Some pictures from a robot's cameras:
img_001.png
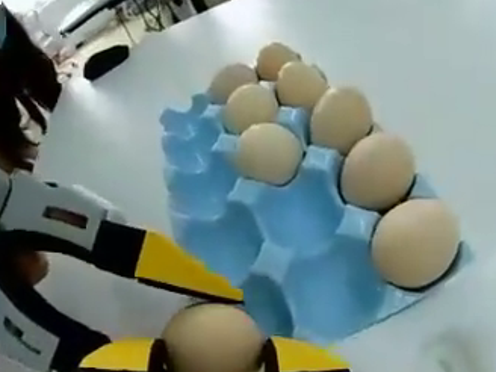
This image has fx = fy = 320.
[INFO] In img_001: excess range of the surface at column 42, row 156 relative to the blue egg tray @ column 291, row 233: 9.4 in
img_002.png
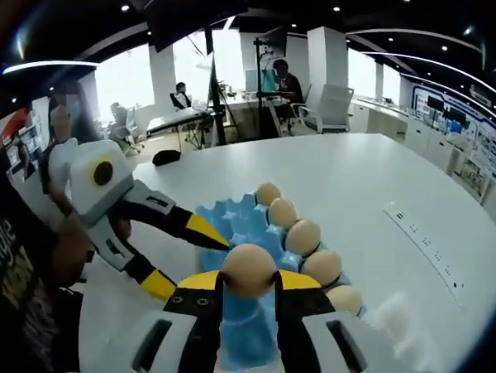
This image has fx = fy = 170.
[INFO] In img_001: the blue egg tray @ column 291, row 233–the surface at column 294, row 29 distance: 12.6 in
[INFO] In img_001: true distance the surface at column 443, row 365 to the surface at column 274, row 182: 5.3 in
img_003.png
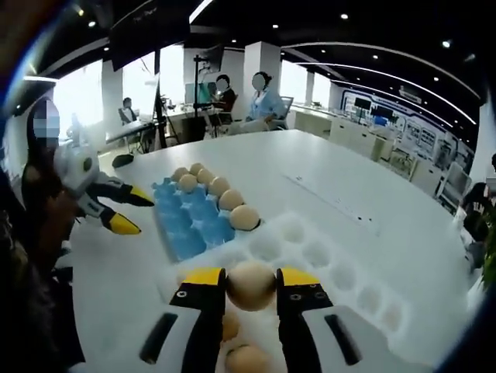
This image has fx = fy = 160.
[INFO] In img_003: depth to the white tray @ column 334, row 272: 7.0 in
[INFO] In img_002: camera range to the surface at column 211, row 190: 14.5 in
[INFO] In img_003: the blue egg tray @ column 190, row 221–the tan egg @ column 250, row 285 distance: 7.1 in
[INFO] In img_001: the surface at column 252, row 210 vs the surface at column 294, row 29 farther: the surface at column 294, row 29
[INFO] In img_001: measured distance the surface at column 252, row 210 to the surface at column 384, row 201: 2.9 in
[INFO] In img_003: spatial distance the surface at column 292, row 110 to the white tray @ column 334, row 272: 127.5 in
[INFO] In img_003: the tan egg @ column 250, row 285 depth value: 3.9 in
